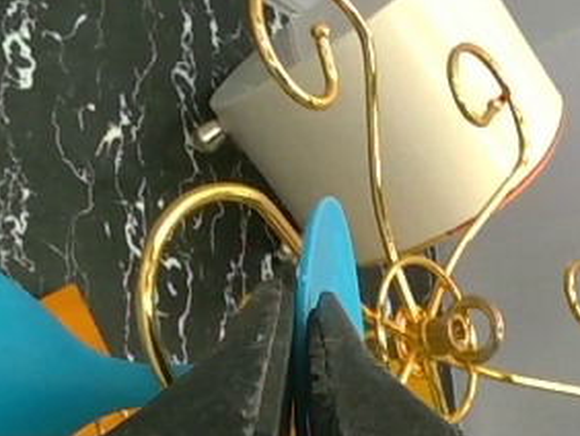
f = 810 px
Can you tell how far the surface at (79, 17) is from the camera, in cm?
62.0 cm
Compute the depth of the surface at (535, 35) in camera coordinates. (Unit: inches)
37.5 in
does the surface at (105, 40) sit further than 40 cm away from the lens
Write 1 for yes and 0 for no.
1
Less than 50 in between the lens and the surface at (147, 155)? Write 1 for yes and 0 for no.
1
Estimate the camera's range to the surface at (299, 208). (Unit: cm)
65.4 cm
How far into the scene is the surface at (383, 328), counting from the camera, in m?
0.249 m
